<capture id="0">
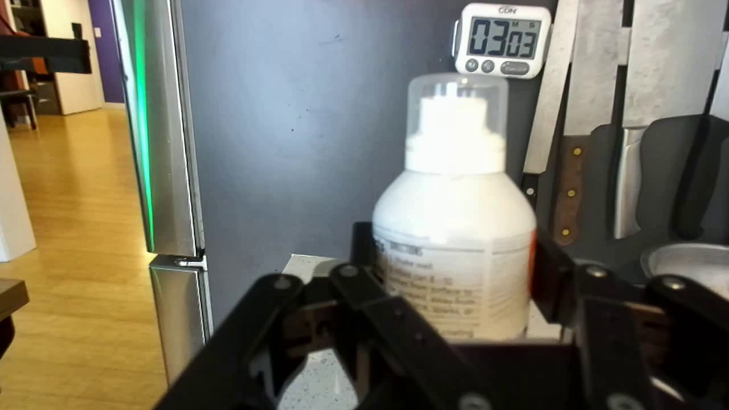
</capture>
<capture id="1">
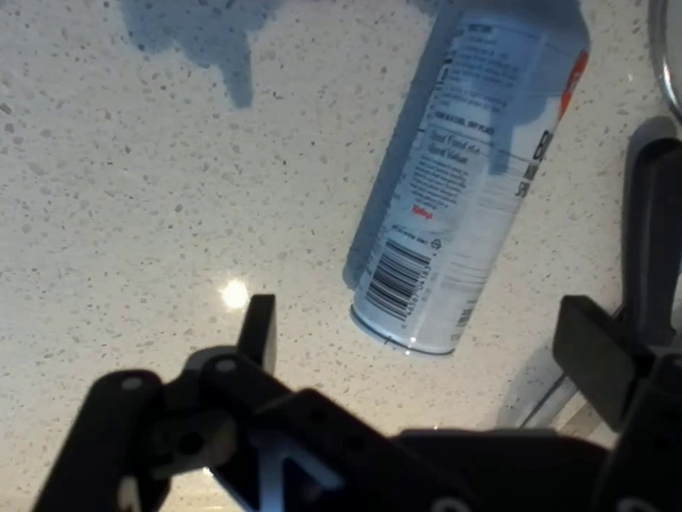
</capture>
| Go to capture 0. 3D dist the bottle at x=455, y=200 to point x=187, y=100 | 411 millimetres |
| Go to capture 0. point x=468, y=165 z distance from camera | 134 millimetres |
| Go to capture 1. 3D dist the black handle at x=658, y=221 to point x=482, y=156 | 137 millimetres |
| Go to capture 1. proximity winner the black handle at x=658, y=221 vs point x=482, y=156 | point x=482, y=156 |
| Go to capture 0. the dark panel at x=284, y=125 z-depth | 451 millimetres |
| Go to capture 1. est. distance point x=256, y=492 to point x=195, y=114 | 185 millimetres |
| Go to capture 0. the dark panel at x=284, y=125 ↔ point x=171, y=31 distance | 147 millimetres |
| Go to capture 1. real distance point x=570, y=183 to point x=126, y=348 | 257 millimetres |
